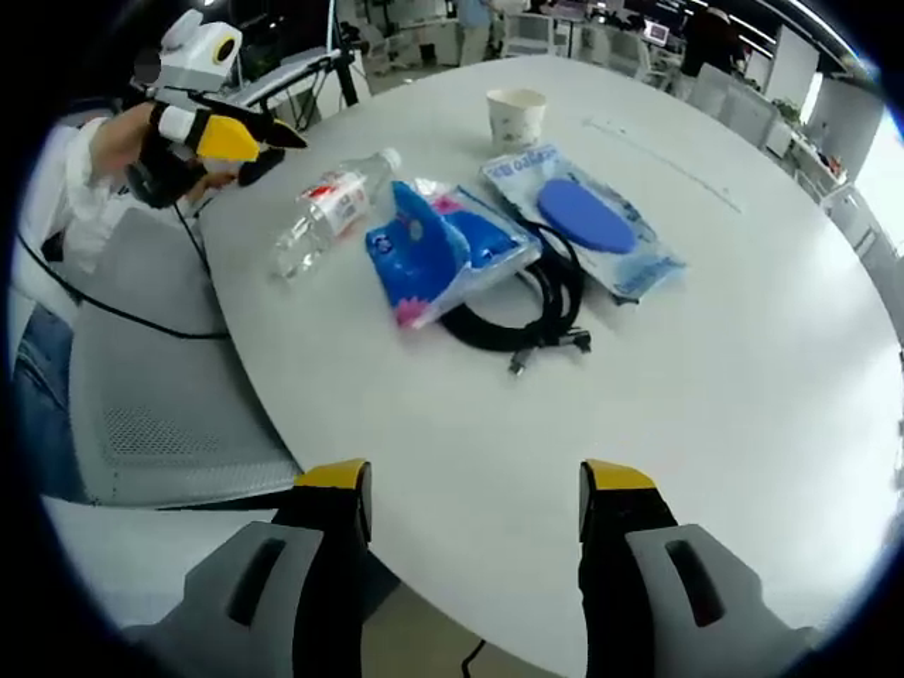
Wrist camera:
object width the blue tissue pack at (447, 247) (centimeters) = 11.0
